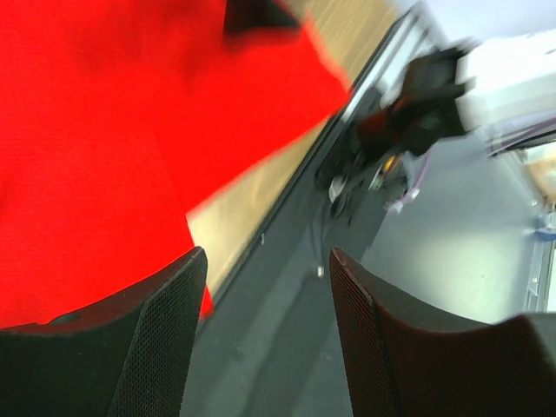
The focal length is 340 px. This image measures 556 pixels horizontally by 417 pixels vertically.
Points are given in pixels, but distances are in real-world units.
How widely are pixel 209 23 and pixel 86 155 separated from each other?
0.19 metres

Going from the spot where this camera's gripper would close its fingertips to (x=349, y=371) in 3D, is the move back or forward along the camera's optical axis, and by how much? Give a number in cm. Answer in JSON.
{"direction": "back", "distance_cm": 3.9}

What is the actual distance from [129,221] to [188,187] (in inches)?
2.31

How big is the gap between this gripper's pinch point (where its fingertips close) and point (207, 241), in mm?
167

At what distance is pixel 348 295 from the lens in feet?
0.36

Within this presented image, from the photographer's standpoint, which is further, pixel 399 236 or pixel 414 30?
pixel 414 30

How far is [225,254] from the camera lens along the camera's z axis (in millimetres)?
313

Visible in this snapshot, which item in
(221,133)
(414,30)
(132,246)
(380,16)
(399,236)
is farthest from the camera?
(414,30)

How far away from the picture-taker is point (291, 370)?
13.01 inches

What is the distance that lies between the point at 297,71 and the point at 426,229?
0.936ft

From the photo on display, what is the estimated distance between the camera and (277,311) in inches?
13.09

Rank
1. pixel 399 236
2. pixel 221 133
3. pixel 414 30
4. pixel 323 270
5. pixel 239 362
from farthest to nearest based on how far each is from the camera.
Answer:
pixel 414 30
pixel 399 236
pixel 323 270
pixel 221 133
pixel 239 362

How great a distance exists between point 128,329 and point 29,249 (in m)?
0.21

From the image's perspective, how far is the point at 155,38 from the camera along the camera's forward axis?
1.008 ft

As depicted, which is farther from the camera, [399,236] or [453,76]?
[399,236]

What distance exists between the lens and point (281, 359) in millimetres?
326

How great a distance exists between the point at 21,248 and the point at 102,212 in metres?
0.06

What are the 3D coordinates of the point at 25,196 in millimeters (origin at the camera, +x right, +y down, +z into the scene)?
(-177, -11, 234)

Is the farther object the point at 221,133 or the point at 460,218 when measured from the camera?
the point at 460,218

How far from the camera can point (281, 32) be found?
28.1 cm

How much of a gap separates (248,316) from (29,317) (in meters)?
0.17

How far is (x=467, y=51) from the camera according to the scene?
12.37 inches

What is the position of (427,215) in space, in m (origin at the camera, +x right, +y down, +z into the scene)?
(0.218, 0.004, 0.500)

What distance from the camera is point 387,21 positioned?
527mm

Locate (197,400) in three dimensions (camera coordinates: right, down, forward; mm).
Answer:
(-68, 155, 277)

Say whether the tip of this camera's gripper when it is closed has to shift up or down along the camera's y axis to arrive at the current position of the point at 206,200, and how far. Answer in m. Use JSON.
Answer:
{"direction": "up", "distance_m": 0.030}

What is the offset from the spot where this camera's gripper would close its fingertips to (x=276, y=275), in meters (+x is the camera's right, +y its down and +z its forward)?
(0.003, 0.044, 0.189)
